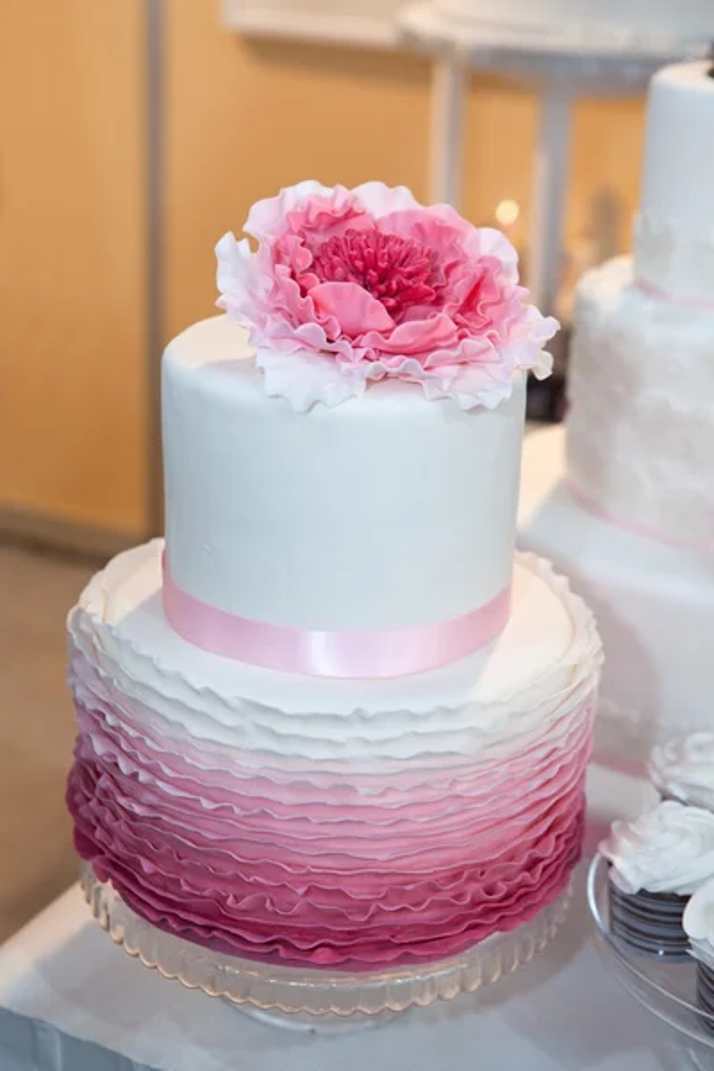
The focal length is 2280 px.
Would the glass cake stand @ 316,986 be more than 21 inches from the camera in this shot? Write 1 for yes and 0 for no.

1

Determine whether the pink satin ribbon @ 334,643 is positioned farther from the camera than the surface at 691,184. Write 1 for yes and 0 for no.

0

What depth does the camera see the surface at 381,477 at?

About 101 centimeters.

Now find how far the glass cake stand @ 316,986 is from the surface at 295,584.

It comes to 18 centimeters.

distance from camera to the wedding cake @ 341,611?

About 104 centimeters.

